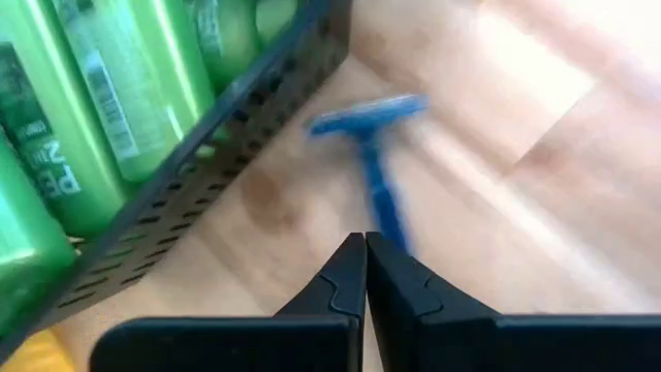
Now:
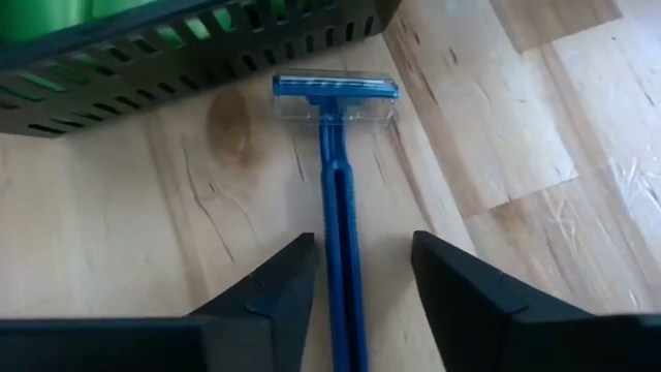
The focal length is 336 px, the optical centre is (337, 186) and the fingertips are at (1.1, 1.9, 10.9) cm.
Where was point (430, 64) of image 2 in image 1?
[405, 55]
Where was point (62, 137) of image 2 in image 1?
[143, 277]
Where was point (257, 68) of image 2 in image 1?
[263, 143]
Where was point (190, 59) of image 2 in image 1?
[212, 170]
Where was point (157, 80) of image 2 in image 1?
[193, 200]
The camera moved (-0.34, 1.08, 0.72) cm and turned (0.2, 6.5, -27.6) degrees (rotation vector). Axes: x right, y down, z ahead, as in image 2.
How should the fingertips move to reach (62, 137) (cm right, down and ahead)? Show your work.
Same point in image 1: (143, 277)
Lens distortion: small
Without the rotation = (143, 277) rotated by (-0.2, -6.5, 27.6) degrees = (67, 168)
Disparity in y = 168 - 137 = 31 px
Pixels from centre = 168 - 186 = -18 px
Depth = (focal length * move down - pixels from centre * move ahead) / disparity = (336 * 1.08 - (-18) * 0.72) / 31 = (362.88 - (-12.96)) / 31 = 375.84 / 31 = 12.1 cm
Right of the camera = (x - centre x) * depth / focal length = (62 - 337) * 12.1 / 336 = -9.9 cm
Down from the camera = (y - centre y) * depth / focal length = (137 - 186) * 12.1 / 336 = -1.8 cm
Offset = (right, down, depth) - fingertips = (-9.9, -1.8, 12.1) - (1.1, 1.9, 10.9) = (-11.0, -3.7, 1.2) cm
Between the fingers? no
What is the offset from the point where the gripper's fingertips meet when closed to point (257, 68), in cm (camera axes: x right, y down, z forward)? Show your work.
Same point in image 1: (263, 143)
Lens distortion: small
Without the rotation = (263, 143) rotated by (-0.2, -6.5, 27.6) degrees = (253, 104)
Disparity in y = 104 - 68 = 36 px
Pixels from centre = 104 - 186 = -82 px
Depth = (focal length * move down - pixels from centre * move ahead) / disparity = (336 * 1.08 - (-82) * 0.72) / 36 = (362.88 - (-59.04)) / 36 = 421.92 / 36 = 11.7 cm
Right of the camera = (x - centre x) * depth / focal length = (257 - 337) * 11.7 / 336 = -2.8 cm
Down from the camera = (y - centre y) * depth / focal length = (68 - 186) * 11.7 / 336 = -4.1 cm
Offset = (right, down, depth) - fingertips = (-2.8, -4.1, 11.7) - (1.1, 1.9, 10.9) = (-3.9, -6.0, 0.8) cm
Between the fingers? no
